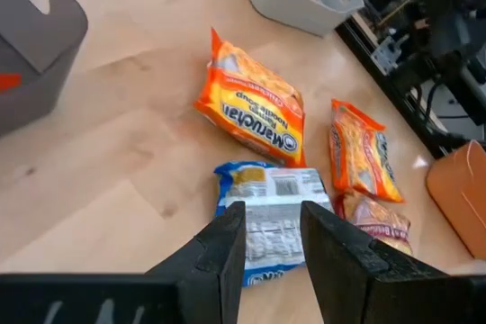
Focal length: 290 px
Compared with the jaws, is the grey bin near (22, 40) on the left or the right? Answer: Left
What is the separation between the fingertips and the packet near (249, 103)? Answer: About 0.202 m
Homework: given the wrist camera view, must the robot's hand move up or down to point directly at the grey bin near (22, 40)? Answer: Up
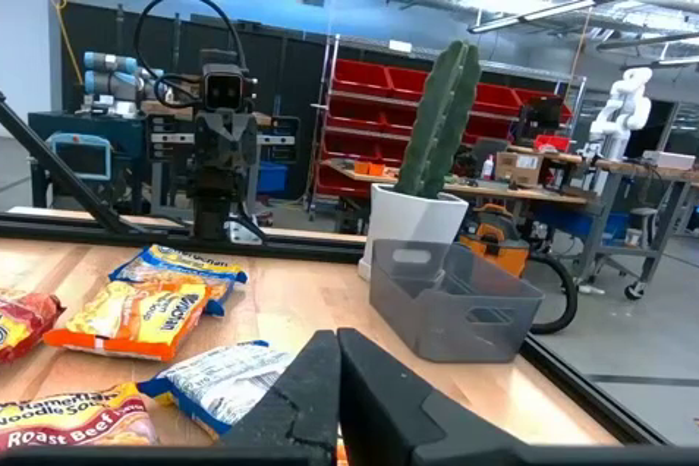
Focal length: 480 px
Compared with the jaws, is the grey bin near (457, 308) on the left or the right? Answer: Right
